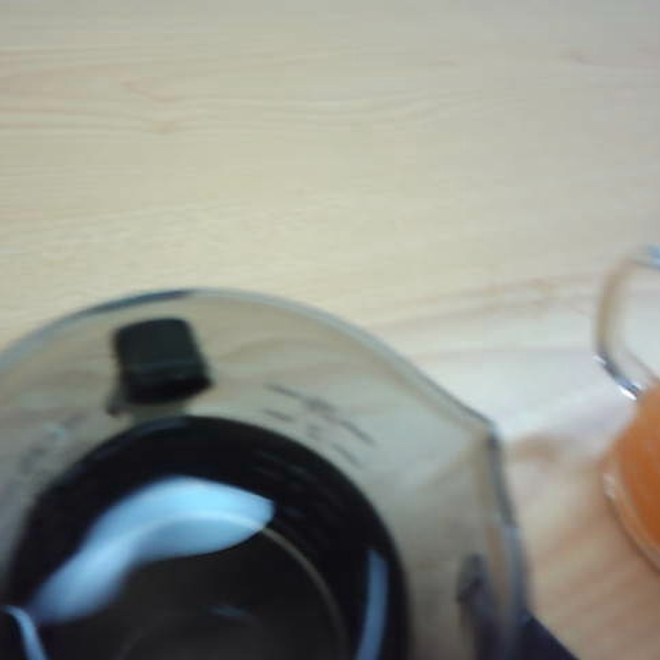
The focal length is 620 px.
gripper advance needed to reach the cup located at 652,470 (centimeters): 3.6
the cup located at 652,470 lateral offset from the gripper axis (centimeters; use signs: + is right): +8.7
